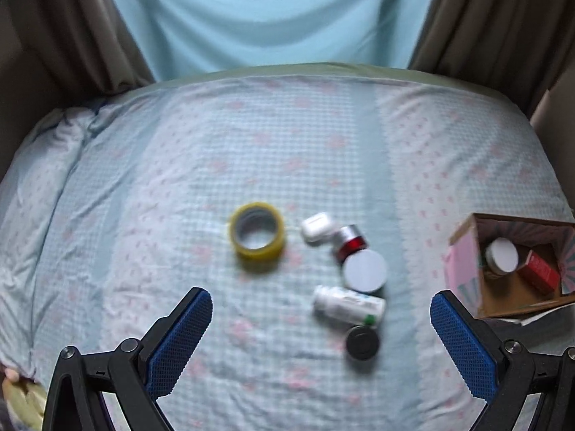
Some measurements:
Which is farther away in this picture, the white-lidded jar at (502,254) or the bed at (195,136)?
the bed
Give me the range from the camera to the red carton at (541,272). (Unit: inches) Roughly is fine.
15 inches
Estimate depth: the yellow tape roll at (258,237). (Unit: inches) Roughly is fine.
19 inches
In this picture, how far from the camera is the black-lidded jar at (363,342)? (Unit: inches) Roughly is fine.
14 inches
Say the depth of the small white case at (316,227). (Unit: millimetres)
473 millimetres
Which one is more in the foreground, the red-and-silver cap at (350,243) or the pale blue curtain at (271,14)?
the red-and-silver cap
